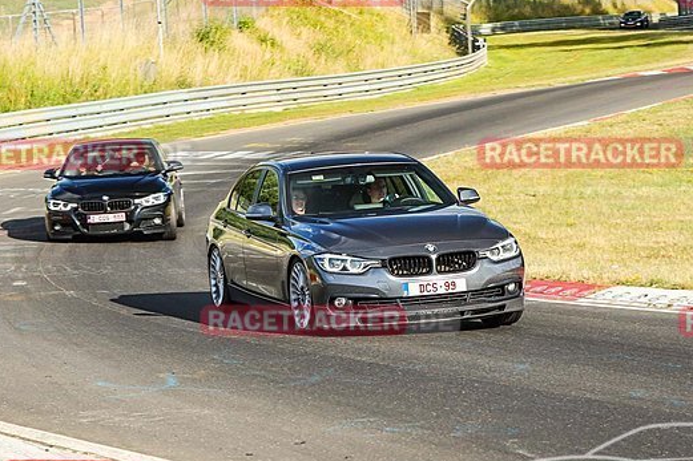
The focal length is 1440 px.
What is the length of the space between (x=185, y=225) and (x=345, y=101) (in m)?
24.0

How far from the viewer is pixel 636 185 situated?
81.0 ft

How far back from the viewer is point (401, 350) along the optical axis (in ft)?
37.4

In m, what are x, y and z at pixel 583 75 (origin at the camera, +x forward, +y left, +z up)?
(51.97, -8.58, 5.64)

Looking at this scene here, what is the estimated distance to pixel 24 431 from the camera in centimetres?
851

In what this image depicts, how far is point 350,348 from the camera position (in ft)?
38.0

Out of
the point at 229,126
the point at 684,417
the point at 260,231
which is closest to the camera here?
the point at 684,417

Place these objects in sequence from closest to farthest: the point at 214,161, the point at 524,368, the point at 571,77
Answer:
the point at 524,368 < the point at 214,161 < the point at 571,77

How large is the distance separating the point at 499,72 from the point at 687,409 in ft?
164

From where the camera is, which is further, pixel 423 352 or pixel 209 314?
pixel 209 314

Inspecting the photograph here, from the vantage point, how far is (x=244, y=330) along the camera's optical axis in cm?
1287

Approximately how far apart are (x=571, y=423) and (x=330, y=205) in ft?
16.8

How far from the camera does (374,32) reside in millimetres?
60163

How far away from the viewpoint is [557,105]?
38.0 meters

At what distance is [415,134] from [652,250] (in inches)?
658

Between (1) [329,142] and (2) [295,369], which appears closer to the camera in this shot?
(2) [295,369]

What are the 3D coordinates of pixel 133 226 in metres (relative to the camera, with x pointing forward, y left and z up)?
(20.59, 3.05, 0.06)

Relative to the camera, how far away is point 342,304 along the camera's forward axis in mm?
11868

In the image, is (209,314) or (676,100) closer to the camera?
(209,314)

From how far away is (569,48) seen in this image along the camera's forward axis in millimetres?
70307

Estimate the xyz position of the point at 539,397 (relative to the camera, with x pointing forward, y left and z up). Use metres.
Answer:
(9.23, -1.23, -1.07)

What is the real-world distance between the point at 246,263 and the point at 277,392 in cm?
388

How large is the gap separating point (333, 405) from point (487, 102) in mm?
32675
